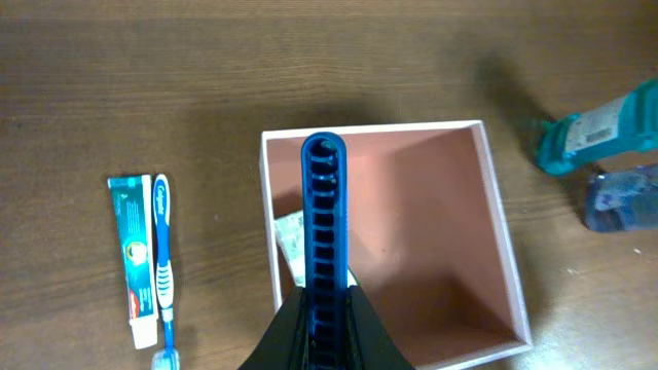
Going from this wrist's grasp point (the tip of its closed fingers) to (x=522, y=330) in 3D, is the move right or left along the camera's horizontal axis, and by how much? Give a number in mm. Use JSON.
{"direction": "right", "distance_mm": 155}

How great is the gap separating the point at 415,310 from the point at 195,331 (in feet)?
0.699

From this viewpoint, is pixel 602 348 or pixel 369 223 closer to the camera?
pixel 369 223

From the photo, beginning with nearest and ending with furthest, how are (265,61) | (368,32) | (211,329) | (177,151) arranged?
(211,329) → (177,151) → (265,61) → (368,32)

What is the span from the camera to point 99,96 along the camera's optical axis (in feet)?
1.051

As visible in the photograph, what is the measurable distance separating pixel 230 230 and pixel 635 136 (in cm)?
39.0

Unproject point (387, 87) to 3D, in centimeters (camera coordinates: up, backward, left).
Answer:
(11.5, -39.2, -6.7)

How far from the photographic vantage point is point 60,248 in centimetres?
28.7

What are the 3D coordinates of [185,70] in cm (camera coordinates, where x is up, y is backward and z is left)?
(11.9, -34.4, 15.0)

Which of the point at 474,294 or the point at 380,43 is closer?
the point at 474,294

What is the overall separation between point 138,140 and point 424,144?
281 millimetres

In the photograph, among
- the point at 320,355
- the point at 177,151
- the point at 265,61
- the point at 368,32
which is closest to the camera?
the point at 320,355

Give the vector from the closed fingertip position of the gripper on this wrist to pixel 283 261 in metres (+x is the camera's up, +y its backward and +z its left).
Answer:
(-0.038, -0.221, 0.043)

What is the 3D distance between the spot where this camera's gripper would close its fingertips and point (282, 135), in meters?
0.180

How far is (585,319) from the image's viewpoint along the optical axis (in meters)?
0.385

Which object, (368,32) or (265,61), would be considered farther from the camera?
(368,32)

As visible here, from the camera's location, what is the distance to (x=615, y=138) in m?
0.322

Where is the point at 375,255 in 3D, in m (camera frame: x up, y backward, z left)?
(-0.072, -0.345, -0.047)

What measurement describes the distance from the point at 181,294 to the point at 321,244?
10.45 inches

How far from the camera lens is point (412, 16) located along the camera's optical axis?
422mm

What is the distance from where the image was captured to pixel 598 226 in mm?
400

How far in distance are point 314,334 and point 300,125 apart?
0.957 ft

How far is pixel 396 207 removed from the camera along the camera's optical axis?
1.180 feet

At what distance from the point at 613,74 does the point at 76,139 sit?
0.678 meters

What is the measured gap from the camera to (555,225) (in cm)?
40.2

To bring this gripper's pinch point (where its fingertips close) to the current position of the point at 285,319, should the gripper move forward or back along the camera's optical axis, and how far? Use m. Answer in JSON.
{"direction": "back", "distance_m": 0.022}

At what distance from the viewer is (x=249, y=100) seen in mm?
352
